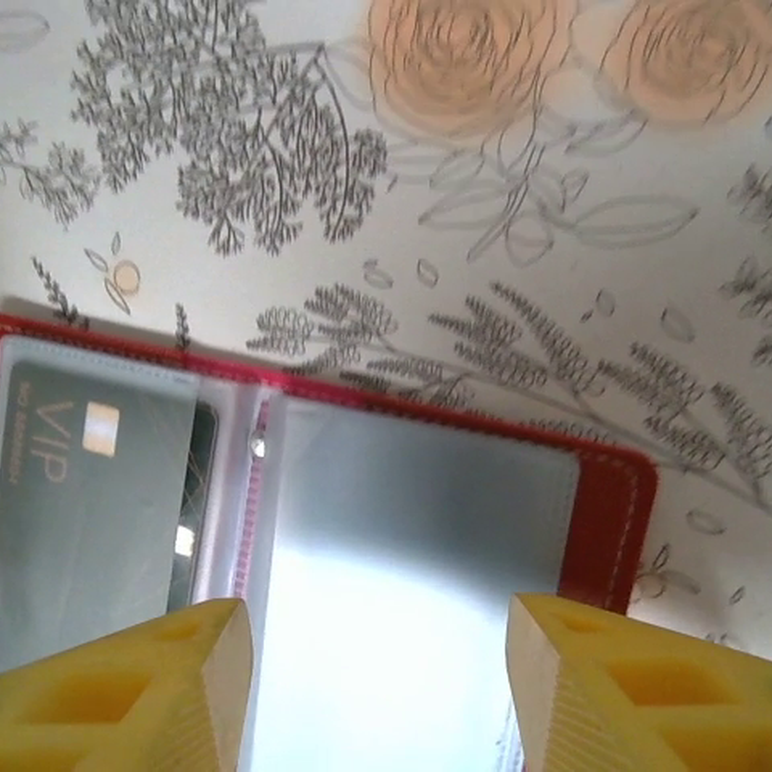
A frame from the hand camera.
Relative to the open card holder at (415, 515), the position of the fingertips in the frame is lower.
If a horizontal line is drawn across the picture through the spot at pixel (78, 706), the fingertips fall above it.
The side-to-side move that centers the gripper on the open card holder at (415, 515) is 0.8 cm to the right.
